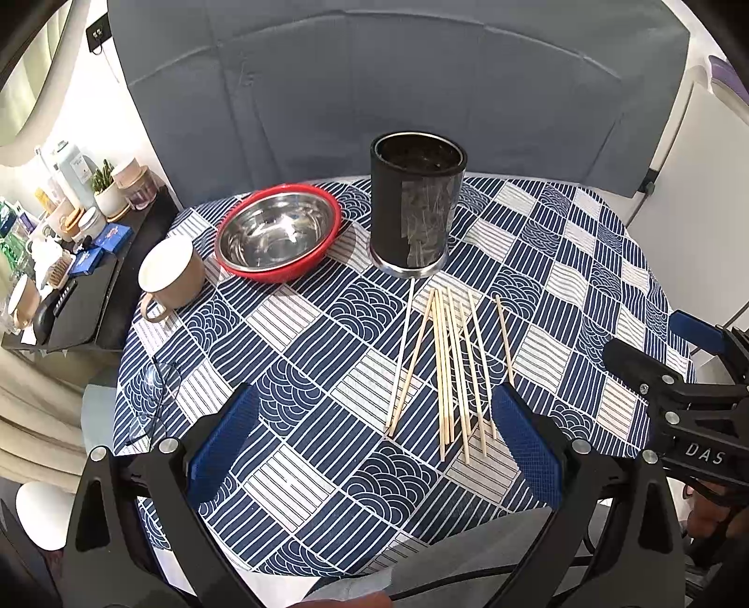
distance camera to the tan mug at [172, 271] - 31.5 centimetres.
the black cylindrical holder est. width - 9.5 centimetres.
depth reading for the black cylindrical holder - 26.1 centimetres.
